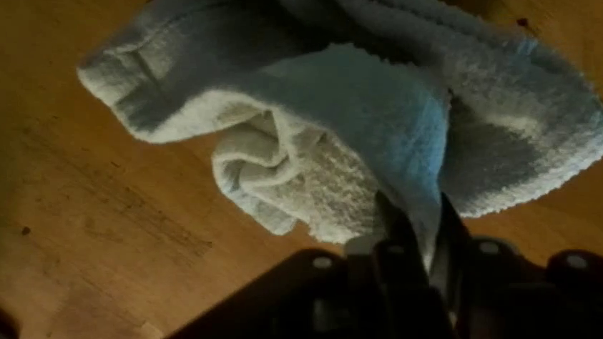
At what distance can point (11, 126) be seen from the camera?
13.25 inches

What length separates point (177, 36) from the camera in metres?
0.18

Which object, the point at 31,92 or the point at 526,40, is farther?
the point at 31,92

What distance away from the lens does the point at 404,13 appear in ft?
0.56

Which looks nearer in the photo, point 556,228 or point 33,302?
point 556,228

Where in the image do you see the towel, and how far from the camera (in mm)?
(357, 94), 154 mm

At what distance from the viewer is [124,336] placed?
374 mm

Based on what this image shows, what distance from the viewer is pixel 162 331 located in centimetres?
37.1

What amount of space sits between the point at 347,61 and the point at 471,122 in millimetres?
55

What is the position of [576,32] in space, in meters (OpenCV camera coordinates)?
(0.161, -0.080, 0.301)

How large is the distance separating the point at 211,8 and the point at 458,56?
8.8 centimetres

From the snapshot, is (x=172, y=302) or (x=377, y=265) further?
(x=172, y=302)

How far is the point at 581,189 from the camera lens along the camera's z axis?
32.8cm

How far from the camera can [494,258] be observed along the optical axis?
0.12 m

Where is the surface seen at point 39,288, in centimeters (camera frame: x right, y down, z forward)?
(-17.9, 8.1, 36.7)

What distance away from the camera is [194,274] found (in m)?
0.36

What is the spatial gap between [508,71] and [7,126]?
0.31m

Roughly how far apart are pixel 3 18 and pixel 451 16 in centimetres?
27.6
